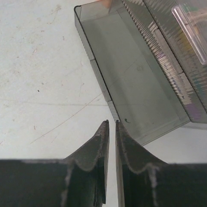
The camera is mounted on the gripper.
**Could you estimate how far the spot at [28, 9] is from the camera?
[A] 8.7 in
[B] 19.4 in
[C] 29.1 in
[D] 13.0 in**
D

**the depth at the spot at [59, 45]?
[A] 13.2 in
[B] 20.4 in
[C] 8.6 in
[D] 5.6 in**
A

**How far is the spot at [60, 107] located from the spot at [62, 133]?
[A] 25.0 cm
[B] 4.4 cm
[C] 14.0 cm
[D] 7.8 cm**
B

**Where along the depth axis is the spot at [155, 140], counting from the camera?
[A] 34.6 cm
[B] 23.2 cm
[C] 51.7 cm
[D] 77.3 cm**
A

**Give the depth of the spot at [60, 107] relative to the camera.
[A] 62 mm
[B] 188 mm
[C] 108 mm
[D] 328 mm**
D

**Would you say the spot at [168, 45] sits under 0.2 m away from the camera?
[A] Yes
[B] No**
B

